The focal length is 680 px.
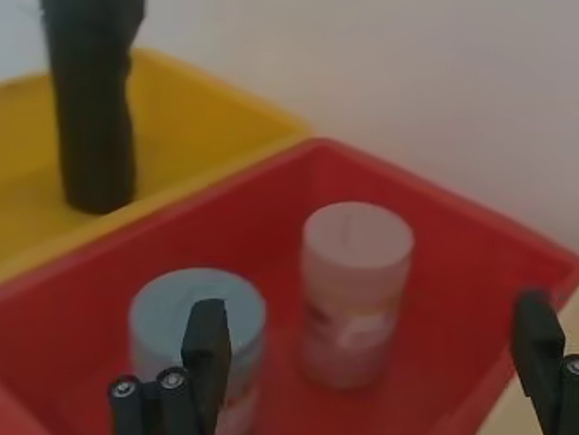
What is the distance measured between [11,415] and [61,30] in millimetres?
215

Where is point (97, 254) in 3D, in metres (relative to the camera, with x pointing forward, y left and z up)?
(0.306, 0.084, -0.016)

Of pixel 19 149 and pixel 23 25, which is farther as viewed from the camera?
pixel 23 25

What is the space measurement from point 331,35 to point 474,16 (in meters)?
0.11

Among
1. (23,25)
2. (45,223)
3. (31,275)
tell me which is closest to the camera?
(31,275)

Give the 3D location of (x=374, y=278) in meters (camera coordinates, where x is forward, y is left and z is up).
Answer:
(0.282, -0.036, -0.025)

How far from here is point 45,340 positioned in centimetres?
30.4

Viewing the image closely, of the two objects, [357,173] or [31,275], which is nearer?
[31,275]

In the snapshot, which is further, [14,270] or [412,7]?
[412,7]

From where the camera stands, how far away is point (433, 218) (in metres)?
0.35

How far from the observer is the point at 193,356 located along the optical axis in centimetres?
15.8

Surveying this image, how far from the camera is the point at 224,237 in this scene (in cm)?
36.2

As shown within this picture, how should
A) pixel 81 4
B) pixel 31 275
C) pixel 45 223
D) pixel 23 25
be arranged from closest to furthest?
pixel 31 275 → pixel 81 4 → pixel 45 223 → pixel 23 25

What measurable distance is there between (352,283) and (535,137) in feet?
0.54

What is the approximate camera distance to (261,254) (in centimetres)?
38.9

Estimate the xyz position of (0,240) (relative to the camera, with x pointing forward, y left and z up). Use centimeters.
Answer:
(42.5, 17.4, -1.3)

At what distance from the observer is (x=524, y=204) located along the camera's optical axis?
15.64 inches

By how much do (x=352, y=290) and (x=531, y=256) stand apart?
0.10 m

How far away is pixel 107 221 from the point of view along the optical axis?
32.2 cm

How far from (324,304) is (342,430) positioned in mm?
64

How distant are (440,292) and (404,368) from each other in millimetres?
47

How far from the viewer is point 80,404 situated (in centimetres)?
32.2

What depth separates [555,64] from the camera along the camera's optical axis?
13.66 inches
